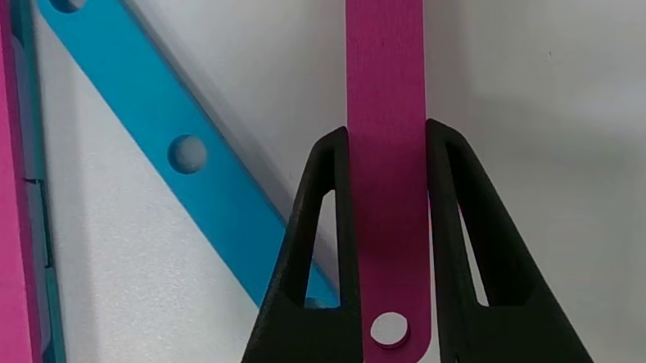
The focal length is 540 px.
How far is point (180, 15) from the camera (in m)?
0.138
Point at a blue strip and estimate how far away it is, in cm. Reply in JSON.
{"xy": [160, 126], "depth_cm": 13.4}
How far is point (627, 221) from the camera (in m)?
0.131
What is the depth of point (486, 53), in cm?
13.3
